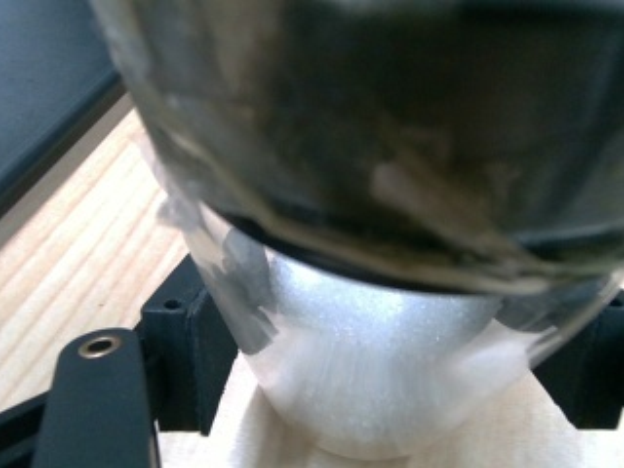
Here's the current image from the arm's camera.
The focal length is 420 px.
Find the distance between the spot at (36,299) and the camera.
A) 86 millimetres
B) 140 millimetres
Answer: B
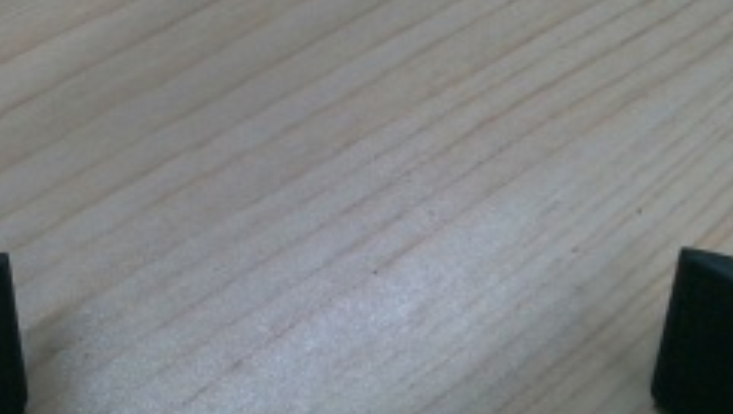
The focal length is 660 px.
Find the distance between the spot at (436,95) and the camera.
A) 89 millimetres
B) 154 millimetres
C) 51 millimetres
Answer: B
